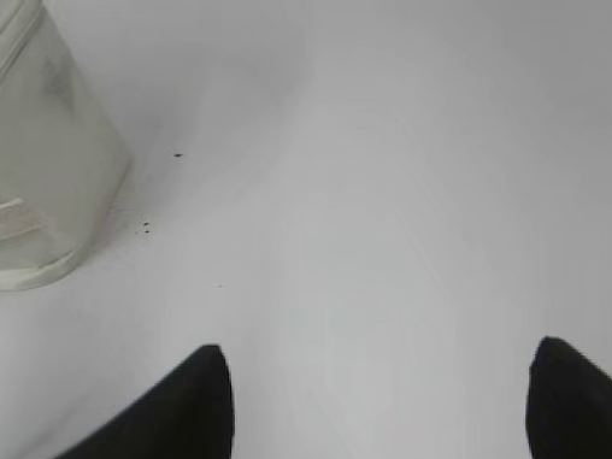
The side of the gripper that the bag near (x=43, y=158) is on is the left.
Ignoring sideways offset, the bag near (x=43, y=158) is ahead of the fingertips along the approach axis by 241 mm.
